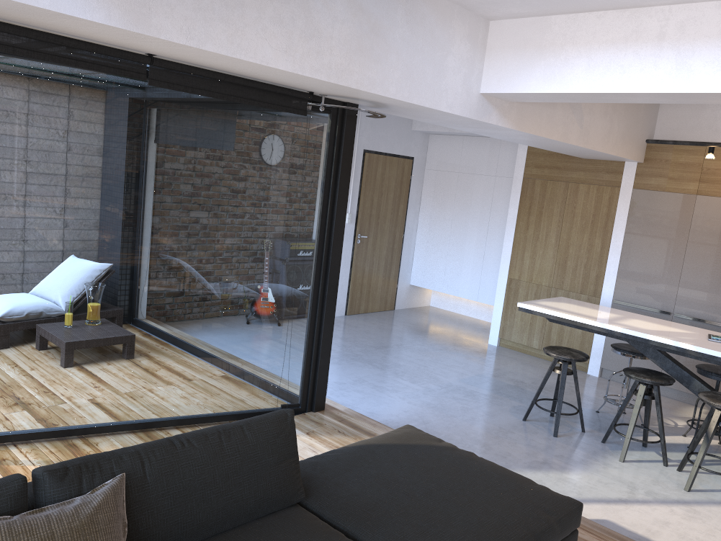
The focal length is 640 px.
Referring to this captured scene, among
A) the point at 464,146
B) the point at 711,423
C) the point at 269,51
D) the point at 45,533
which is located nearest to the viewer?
the point at 45,533

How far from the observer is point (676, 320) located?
6.21m

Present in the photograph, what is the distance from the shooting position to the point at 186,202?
367cm

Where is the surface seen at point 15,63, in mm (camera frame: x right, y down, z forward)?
(-1690, -1013, 3138)

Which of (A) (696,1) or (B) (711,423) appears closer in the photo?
(A) (696,1)

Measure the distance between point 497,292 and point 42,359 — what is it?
208 inches

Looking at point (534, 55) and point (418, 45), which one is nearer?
point (418, 45)

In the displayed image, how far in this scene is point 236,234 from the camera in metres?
3.86

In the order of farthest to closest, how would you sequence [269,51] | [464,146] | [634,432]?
[464,146], [634,432], [269,51]

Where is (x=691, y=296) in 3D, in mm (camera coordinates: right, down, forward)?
(3161, 248, 6114)

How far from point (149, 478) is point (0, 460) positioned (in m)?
1.77

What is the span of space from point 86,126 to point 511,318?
5.35m

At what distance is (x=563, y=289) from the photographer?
699cm

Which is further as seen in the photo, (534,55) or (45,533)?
(534,55)

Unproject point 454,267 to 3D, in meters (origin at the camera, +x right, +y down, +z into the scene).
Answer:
(1.27, -0.04, 8.61)

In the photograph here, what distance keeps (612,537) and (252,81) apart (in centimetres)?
306

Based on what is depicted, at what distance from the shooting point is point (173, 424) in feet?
12.7

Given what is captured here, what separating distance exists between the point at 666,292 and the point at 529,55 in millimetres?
3431

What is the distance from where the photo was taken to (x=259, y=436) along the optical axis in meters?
2.31

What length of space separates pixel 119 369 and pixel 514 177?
5.13 meters

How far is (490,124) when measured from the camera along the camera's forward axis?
14.3 ft

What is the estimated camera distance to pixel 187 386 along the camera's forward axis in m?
3.88

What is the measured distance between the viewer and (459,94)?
3.99 metres
